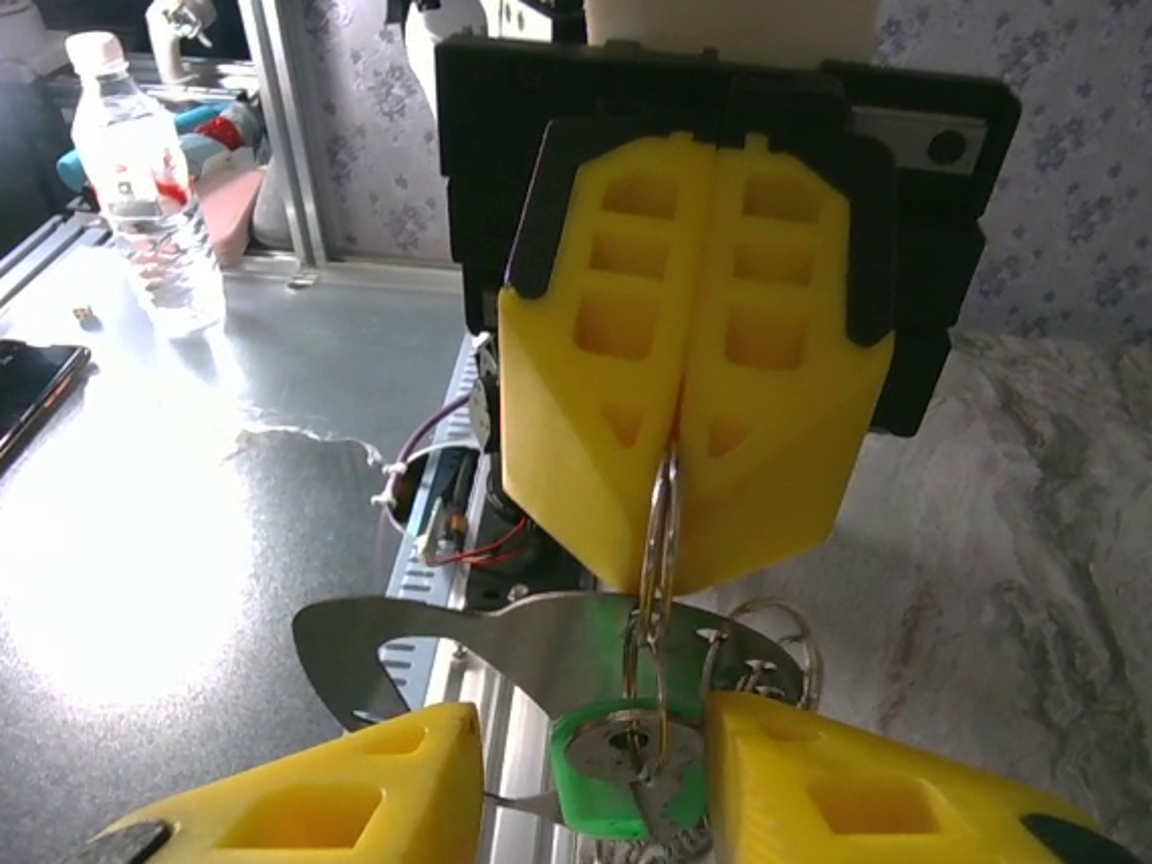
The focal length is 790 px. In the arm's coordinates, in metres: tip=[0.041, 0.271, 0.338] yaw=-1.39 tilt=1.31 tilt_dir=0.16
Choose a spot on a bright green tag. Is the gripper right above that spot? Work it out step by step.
Bright green tag: pixel (614, 780)
Where the gripper would land: (581, 829)
Gap right in the image ~ 0.004 m
Gap up in the image ~ 0.004 m
Image right, in the arm's axes = (cos(yaw), sin(yaw)) = (cos(-1.39), sin(-1.39)) = (0.180, -0.984)
Image up, in the arm's axes = (-sin(yaw), cos(yaw)) = (0.984, 0.180)
Move = gap right * image right + gap up * image up = 0.004 * (0.180, -0.984) + 0.004 * (0.984, 0.180) = (0.005, -0.003) m
Goal = tip + move = (0.041, 0.271) + (0.005, -0.003) = (0.046, 0.268) m
Length of the move = sqrt(0.005**2 + (-0.003)**2) = 0.006 m
Lined up (within 0.02 m)? 0.006 < 0.02, so yes
